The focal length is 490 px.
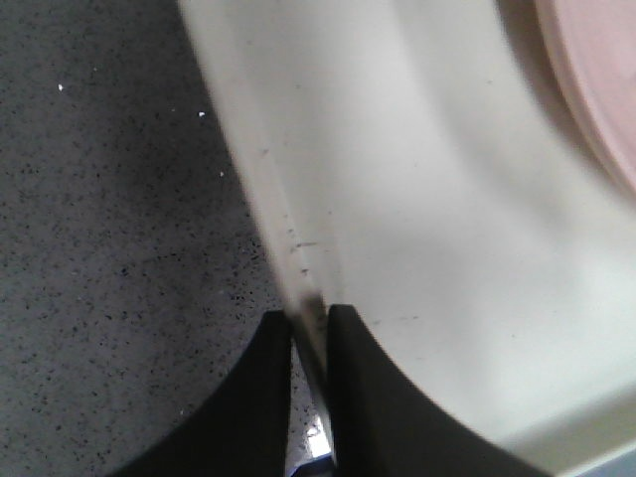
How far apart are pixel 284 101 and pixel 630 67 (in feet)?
0.319

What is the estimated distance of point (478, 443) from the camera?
2.63 inches

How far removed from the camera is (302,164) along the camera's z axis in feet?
0.418

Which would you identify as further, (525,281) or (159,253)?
(159,253)

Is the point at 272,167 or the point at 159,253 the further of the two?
the point at 159,253

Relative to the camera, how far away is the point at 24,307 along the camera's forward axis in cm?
27.7

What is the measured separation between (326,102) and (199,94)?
0.179m

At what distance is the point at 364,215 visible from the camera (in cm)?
12.9

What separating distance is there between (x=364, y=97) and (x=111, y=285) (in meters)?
0.207

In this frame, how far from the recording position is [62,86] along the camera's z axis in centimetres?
28.7

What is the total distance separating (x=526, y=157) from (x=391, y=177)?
39 millimetres

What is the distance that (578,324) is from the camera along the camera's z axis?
0.459 feet

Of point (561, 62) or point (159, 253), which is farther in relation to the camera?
point (159, 253)

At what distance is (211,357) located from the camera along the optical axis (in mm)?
275

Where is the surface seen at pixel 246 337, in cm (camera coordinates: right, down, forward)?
(-3.4, 6.9, 27.6)

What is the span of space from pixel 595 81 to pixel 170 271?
223mm

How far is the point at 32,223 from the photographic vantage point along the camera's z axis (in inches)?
11.04

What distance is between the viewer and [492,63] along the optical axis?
0.437ft

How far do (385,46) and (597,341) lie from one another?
0.103m

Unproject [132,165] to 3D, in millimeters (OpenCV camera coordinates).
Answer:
(-100, -29, 283)

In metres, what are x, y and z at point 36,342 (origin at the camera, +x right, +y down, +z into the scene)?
(-0.151, 0.071, 0.275)
